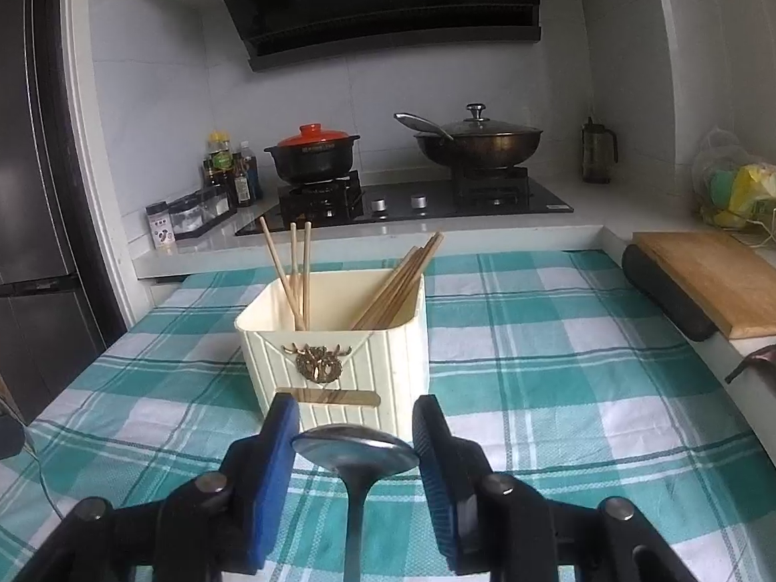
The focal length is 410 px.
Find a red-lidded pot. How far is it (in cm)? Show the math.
Position in the image: (317, 153)
Edges: (273, 160), (352, 145)
Size in pixels = √((352 − 273)² + (160 − 145)²) = 80 px
Real size ≈ 20.5 cm
Distance from the camera = focal length × real size / size in pixels = 410 × 20.5 / 80 = 105.1 cm
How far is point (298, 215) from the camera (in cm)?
100.6
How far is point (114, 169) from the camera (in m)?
0.821
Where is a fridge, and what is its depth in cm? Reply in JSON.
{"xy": [24, 286], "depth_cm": 95.9}
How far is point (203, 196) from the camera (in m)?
1.046
